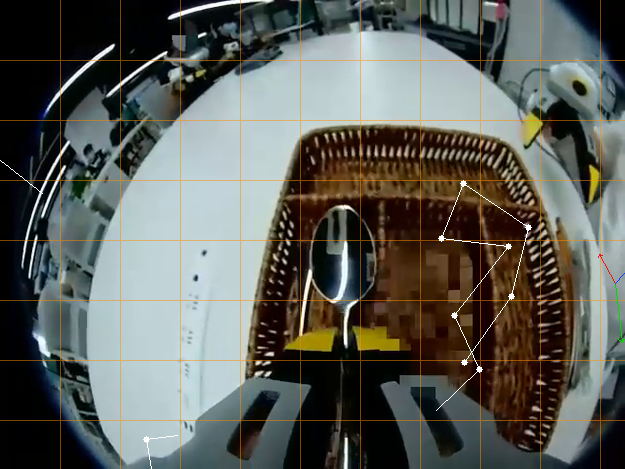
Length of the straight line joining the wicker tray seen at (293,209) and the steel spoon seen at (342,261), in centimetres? 7.5
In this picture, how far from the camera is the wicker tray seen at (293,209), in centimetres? 17.5
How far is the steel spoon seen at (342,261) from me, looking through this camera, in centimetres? 12.5
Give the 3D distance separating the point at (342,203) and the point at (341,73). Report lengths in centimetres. 43.0
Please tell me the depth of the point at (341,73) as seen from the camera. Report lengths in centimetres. 38.0
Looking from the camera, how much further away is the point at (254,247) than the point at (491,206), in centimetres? 6.3
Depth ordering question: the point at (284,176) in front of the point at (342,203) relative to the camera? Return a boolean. False
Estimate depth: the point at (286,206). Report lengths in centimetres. 17.1
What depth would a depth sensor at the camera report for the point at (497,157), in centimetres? 17.8
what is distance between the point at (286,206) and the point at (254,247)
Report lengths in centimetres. 6.2
